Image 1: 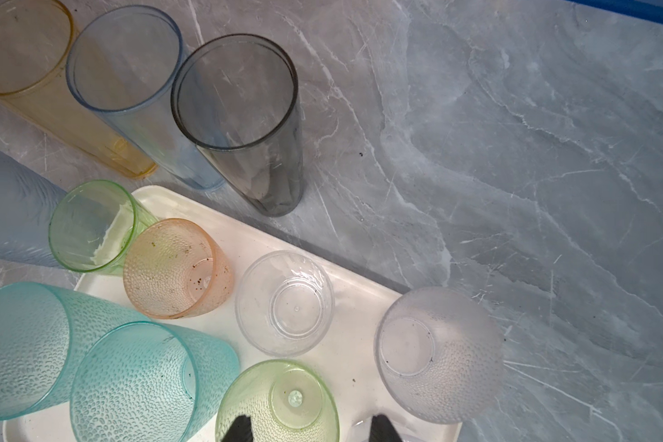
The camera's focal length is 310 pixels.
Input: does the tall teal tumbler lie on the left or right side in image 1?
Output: Left
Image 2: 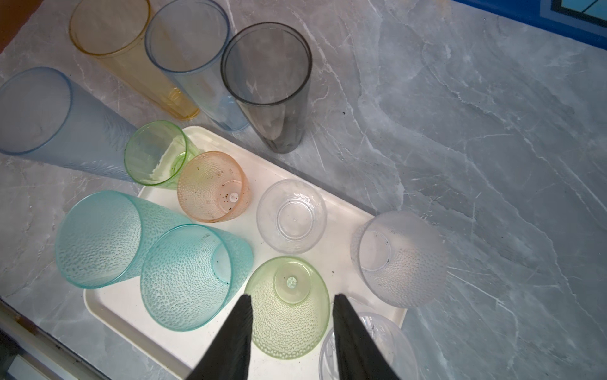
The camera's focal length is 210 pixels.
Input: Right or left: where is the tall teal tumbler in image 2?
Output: Left
